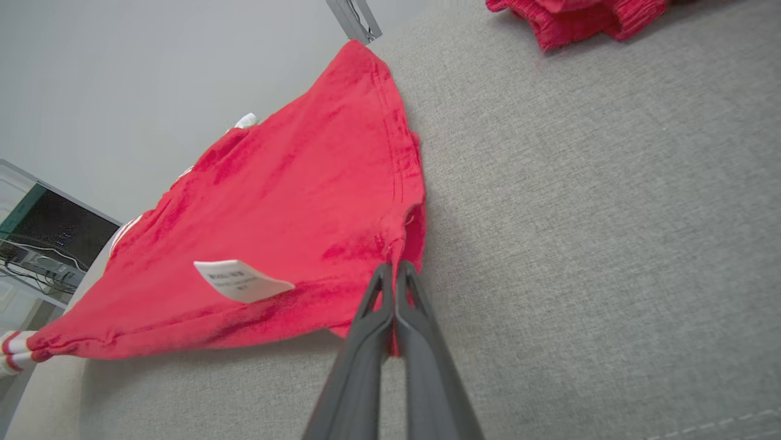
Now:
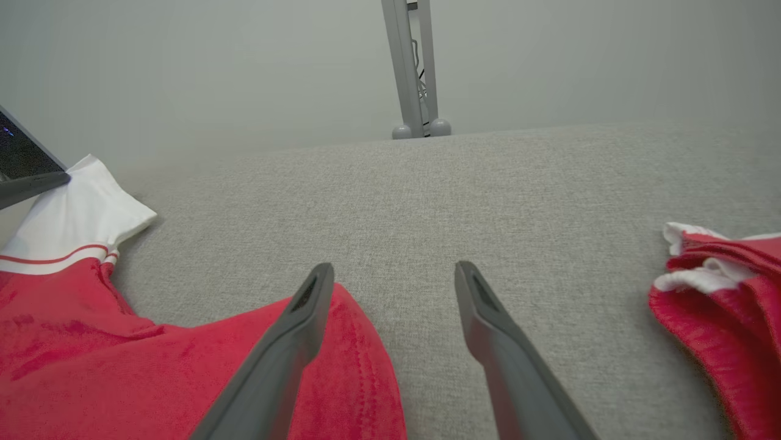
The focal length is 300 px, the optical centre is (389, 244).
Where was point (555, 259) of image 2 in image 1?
[451, 31]
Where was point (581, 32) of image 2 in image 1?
out of view
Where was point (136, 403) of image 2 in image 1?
[262, 183]
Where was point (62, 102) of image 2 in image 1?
[113, 173]
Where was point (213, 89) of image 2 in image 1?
[218, 109]
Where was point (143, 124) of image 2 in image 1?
[178, 163]
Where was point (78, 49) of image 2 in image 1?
[112, 122]
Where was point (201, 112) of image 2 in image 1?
[216, 132]
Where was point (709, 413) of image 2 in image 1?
[527, 30]
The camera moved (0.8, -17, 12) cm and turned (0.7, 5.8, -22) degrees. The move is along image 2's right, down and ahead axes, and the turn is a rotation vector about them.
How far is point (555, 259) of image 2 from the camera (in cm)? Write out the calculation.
Match in image 1: (451, 31)
Lens distortion: small
Corrected for the turn = (451, 31) rotated by (-0.7, -5.8, 22) degrees = (492, 74)
Parallax in y = 74 - 259 = -185 px
Pixels from centre = 74 - 244 = -170 px
Depth = (focal length · move down - pixels from centre · move ahead) / parallax = (300 · (-17) - (-170) · 12) / (-185) = (-5100 - (-2040)) / (-185) = -3060 / (-185) = 16.5 cm
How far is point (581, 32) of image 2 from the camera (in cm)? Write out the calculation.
Match in image 1: out of view, so can't triangulate
Estimated depth ≈ 42.6 cm
